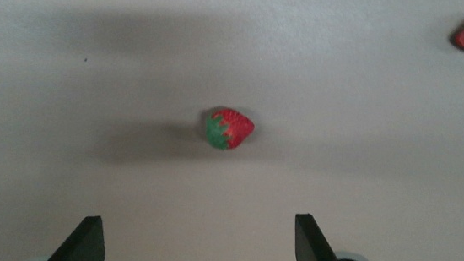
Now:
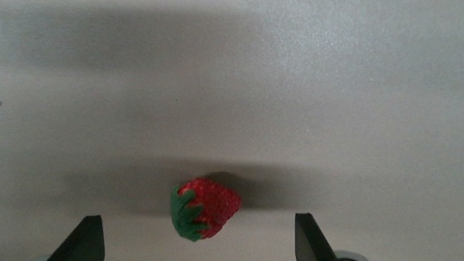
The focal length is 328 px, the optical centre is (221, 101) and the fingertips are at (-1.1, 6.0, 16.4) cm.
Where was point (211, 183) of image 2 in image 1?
[234, 111]
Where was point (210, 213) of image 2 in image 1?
[234, 130]
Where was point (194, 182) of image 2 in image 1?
[222, 112]
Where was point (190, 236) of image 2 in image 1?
[220, 145]
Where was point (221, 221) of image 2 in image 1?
[242, 136]
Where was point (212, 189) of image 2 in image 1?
[235, 116]
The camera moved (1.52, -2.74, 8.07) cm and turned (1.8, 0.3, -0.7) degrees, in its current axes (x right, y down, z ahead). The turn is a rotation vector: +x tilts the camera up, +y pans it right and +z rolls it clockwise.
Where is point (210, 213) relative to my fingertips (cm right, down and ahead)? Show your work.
Match in image 1: (234, 130)
Lens distortion: small
With the camera's turn undone = (234, 130) rotated by (-1.8, -0.3, 0.7) degrees = (232, 141)
Parallax in y = 141 - 213 = -72 px
Pixels from centre = 141 - 101 = 40 px
Depth = (focal length * move down - pixels from centre * move ahead) / parallax = (328 * (-2.74) - 40 * 8.07) / (-72) = (-898.72 - 322.8) / (-72) = -1221.52 / (-72) = 17.0 cm
Right of the camera = (x - centre x) * depth / focal length = (210 - 221) * 17.0 / 328 = -0.6 cm
Down from the camera = (y - centre y) * depth / focal length = (213 - 101) * 17.0 / 328 = 5.8 cm
Offset = (right, down, depth) - fingertips = (-0.6, 5.8, 17.0) - (-1.1, 6.0, 16.4) = (0.5, -0.2, 0.6) cm
Between the fingers? maybe
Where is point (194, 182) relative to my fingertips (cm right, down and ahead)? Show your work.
Match in image 1: (222, 112)
Lens distortion: small
With the camera's turn undone = (222, 112) rotated by (-1.8, -0.3, 0.7) degrees = (220, 122)
Parallax in y = 122 - 182 = -60 px
Pixels from centre = 122 - 101 = 21 px
Depth = (focal length * move down - pixels from centre * move ahead) / parallax = (328 * (-2.74) - 21 * 8.07) / (-60) = (-898.72 - 169.47) / (-60) = -1068.19 / (-60) = 17.8 cm
Right of the camera = (x - centre x) * depth / focal length = (194 - 221) * 17.8 / 328 = -1.5 cm
Down from the camera = (y - centre y) * depth / focal length = (182 - 101) * 17.8 / 328 = 4.4 cm
Offset = (right, down, depth) - fingertips = (-1.5, 4.4, 17.8) - (-1.1, 6.0, 16.4) = (-0.4, -1.6, 1.4) cm
Between the fingers? no
